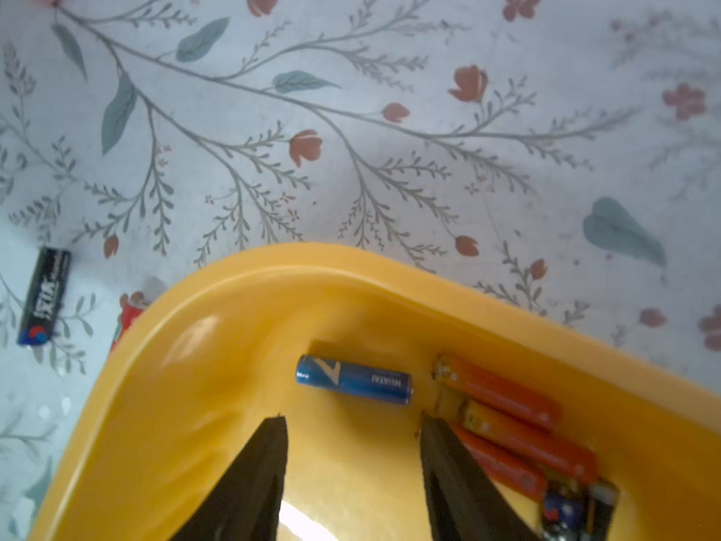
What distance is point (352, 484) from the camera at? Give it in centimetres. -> 11.9 centimetres
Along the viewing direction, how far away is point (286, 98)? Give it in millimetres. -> 140 millimetres
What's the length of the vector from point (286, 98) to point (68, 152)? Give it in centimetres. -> 11.7 centimetres
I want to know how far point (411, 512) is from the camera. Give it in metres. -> 0.117 metres
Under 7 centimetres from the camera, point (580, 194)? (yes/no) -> no
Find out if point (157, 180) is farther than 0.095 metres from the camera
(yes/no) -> yes
